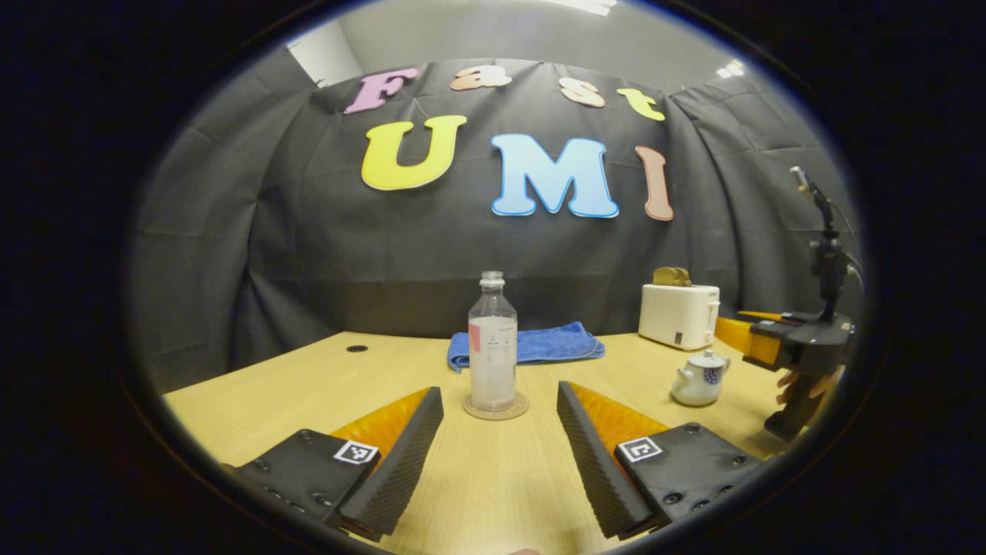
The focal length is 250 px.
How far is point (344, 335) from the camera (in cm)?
67.7
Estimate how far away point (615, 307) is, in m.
0.658
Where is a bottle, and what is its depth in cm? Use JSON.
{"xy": [491, 313], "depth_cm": 29.6}
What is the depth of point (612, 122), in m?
0.642
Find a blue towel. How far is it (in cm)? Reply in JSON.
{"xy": [559, 344], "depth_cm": 54.0}
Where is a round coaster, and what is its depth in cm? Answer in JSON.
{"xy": [518, 407], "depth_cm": 30.6}
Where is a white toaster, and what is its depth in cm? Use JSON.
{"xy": [679, 309], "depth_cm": 44.6}
